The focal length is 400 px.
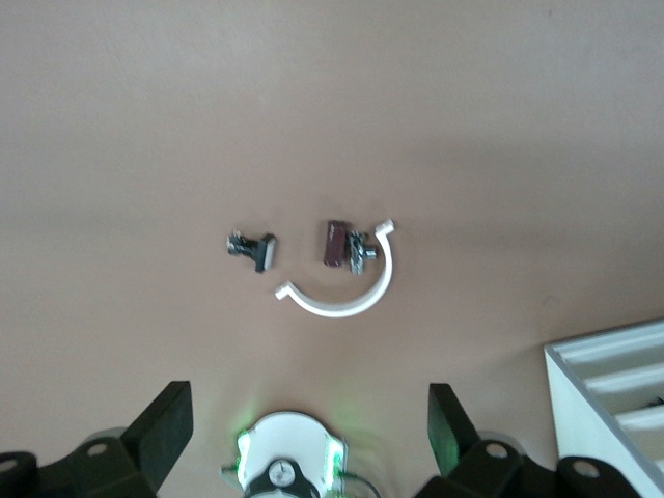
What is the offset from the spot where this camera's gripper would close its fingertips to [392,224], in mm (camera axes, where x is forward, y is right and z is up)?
(390, 89, 102)

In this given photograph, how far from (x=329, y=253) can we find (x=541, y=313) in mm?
341

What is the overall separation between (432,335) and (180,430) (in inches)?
21.13

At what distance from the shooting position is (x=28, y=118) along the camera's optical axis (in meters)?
0.52

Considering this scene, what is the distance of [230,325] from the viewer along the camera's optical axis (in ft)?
2.08

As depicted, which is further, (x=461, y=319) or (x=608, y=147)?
(x=461, y=319)

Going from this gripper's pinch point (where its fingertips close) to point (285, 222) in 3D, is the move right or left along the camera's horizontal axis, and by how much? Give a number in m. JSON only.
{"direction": "left", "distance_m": 0.059}

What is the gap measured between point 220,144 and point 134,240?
0.640ft

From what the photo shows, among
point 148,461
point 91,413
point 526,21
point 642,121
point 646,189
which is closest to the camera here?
point 148,461

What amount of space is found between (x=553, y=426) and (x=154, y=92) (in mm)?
817

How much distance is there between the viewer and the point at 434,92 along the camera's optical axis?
49.6 cm

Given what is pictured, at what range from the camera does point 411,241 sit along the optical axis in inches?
22.48

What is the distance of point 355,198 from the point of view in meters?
0.55

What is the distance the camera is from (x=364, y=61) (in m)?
0.48

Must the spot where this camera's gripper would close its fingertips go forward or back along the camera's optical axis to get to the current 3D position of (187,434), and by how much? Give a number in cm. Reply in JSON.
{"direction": "back", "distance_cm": 1.8}

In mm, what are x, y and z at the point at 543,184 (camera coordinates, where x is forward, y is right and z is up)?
(536, 279, 93)

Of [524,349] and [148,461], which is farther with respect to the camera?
[524,349]

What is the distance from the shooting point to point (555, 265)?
0.58 meters

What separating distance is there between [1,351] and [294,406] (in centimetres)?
49.4

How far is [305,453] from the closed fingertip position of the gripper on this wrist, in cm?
55.0

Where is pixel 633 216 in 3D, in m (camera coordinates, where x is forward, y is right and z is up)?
(0.550, 0.412, 0.051)

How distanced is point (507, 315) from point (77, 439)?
0.79 meters

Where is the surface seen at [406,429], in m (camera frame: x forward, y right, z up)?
(0.708, 0.125, -0.310)

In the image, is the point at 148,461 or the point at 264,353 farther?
the point at 264,353

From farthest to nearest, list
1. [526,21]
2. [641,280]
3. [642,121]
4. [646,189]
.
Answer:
[641,280]
[646,189]
[642,121]
[526,21]

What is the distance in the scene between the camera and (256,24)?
47.2cm

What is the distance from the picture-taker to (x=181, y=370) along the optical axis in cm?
66.9
